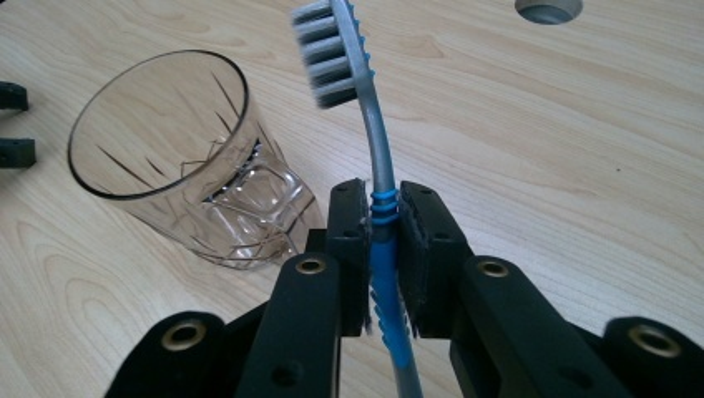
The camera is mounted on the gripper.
Q: How far from the camera would you say the surface at 193,90 is?
[A] 0.181 m
[B] 0.370 m
A: [A]
Q: Determine whether the surface at 294,100 is positioned at a distance of less than 0.5 m from the camera.
[A] Yes
[B] No
A: [A]
Q: depth from camera for the surface at 32,375
[A] 0.102 m
[B] 0.205 m
A: [B]
